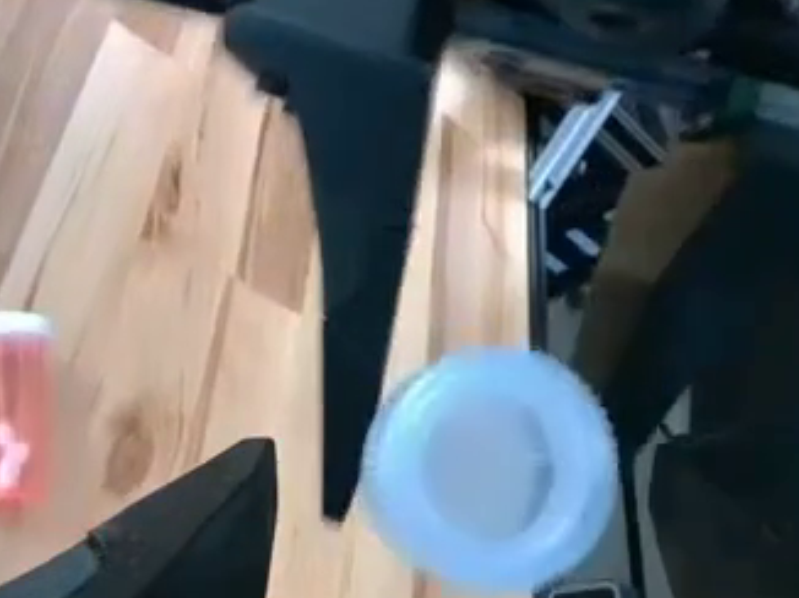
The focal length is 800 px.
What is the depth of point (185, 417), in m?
0.329
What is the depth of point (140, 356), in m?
0.323
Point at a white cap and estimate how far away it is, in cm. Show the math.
Location: (491, 461)
Edge pixels: (366, 469), (616, 469)
Size in pixels = 616 - 366 = 250 px
Real size: about 3.3 cm
Depth = focal length * real size / size in pixels = 800 * 3.3 / 250 = 10.6 cm
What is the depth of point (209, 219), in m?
0.373
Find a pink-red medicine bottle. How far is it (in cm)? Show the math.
Location: (6, 334)
Edge pixels: (9, 312), (9, 508)
Size in pixels = 508 - 312 = 196 px
Real size: about 6.7 cm
Depth = focal length * real size / size in pixels = 800 * 6.7 / 196 = 27.3 cm
